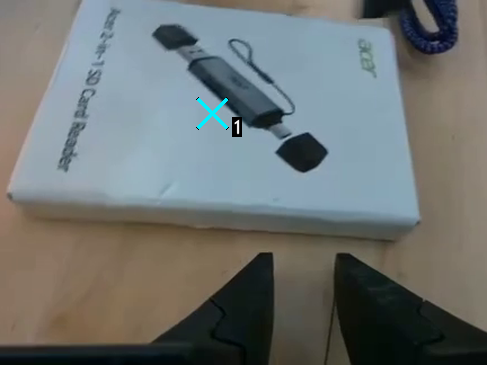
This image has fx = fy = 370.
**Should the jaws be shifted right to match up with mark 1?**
nope

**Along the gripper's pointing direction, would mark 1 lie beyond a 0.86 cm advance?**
yep

